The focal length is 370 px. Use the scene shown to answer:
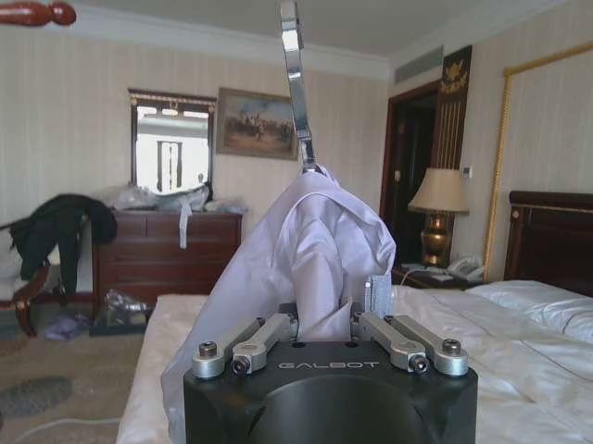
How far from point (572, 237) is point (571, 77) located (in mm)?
908

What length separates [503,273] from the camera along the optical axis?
2.436 meters

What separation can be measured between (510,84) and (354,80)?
172.3 cm

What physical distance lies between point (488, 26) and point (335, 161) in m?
1.766

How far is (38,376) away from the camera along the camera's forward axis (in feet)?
6.835

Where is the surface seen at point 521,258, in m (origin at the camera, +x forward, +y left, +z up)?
(2.266, -1.392, -0.198)

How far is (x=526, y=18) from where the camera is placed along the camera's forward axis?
2.321 metres

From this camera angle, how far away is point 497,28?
2.540 metres

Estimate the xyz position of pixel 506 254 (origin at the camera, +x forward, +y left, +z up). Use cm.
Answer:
(234.9, -134.6, -18.1)

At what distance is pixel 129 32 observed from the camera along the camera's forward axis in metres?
3.155

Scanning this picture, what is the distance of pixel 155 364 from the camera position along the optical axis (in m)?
1.085

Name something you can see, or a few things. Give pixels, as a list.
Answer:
- jacket [296,250]
- metal hook [294,83]

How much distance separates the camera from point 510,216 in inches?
90.61

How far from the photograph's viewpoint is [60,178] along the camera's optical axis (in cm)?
314.6

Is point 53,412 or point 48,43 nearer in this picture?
point 53,412

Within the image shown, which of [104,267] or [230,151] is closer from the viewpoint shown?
[104,267]

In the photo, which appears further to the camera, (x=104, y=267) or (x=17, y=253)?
(x=104, y=267)

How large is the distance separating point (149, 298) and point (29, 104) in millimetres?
1902
